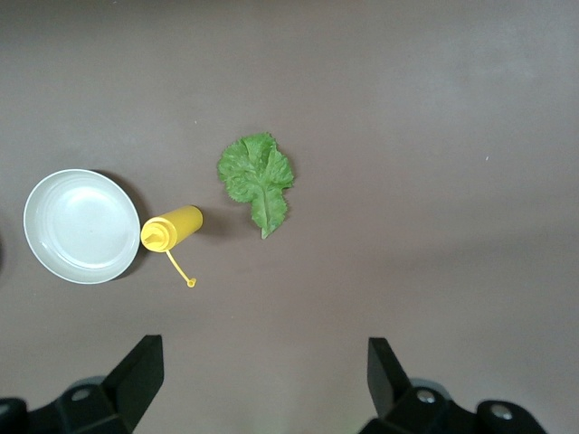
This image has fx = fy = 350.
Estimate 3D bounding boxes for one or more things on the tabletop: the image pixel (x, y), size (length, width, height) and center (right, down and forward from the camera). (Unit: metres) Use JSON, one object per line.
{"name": "yellow squeeze bottle", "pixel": [161, 233], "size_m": [0.100, 0.047, 0.148], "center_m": [-0.148, 0.029, 0.539]}

